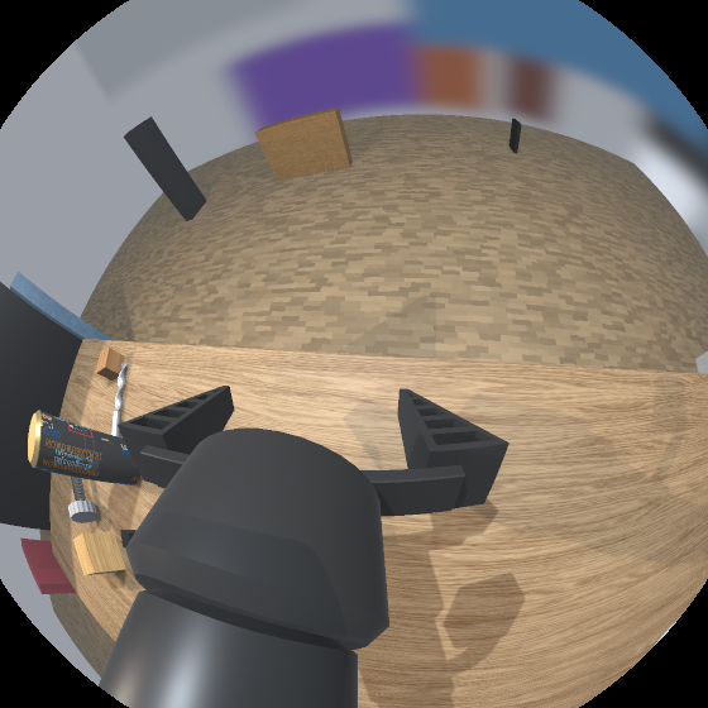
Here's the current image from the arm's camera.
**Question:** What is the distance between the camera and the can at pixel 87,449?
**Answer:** 5.4 inches.

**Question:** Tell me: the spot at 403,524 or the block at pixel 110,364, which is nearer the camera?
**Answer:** The spot at 403,524.

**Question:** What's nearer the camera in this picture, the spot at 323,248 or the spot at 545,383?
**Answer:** The spot at 545,383.

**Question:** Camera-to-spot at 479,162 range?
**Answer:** 70.9 inches.

